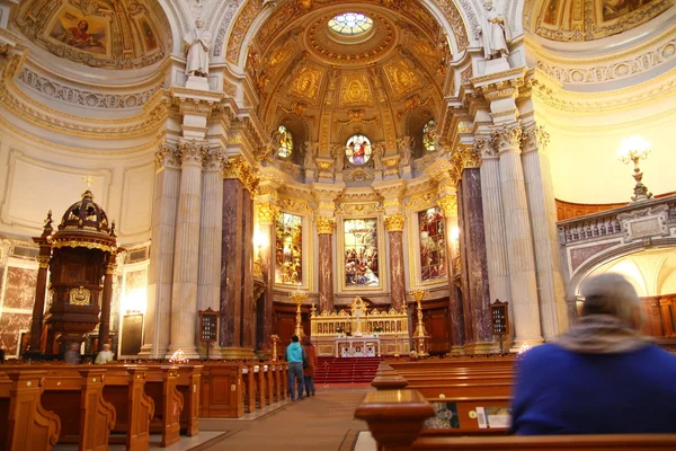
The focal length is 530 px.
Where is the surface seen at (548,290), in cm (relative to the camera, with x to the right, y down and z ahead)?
(568, 175, 1431)

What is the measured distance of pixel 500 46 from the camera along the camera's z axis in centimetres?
1623

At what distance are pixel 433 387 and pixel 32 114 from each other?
17479 mm

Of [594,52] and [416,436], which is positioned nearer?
[416,436]

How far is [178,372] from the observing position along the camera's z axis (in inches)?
310

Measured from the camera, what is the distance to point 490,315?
15.0m

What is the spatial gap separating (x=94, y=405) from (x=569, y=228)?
13.0 metres

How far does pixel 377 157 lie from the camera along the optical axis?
27.1m

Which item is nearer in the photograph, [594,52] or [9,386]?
[9,386]

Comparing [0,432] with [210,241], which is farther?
[210,241]

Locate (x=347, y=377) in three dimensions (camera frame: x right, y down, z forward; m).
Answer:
(0.34, 5.36, 18.75)

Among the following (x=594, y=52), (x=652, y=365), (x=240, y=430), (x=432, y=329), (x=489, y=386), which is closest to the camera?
(x=652, y=365)

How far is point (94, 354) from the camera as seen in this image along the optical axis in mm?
14453

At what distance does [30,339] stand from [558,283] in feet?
46.0

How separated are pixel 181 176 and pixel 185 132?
1.37 meters

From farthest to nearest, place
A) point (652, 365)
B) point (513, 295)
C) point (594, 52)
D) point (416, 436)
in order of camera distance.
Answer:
point (594, 52)
point (513, 295)
point (652, 365)
point (416, 436)

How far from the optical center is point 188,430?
7.21 metres

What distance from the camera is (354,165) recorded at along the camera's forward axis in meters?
27.4

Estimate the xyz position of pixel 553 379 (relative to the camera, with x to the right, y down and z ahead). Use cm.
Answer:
(75, 54, 185)

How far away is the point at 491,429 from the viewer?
2914mm

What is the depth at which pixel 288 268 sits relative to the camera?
25.0 metres

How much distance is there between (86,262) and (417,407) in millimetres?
14592

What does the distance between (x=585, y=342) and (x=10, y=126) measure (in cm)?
1831
